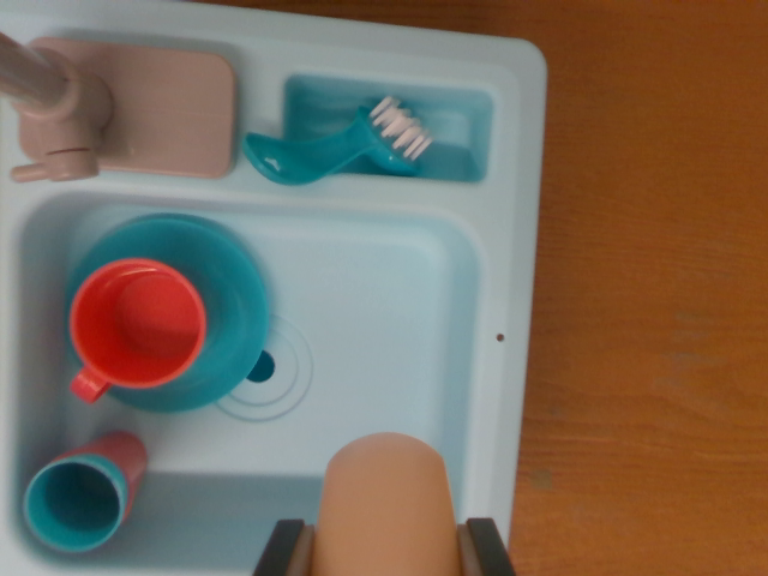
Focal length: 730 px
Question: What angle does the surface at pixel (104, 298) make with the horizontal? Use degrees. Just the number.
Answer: 79

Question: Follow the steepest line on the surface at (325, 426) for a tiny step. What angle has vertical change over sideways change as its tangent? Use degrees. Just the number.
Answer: 1

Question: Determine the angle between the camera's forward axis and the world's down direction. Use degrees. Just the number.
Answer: 9

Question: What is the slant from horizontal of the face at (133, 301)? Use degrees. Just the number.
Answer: 10

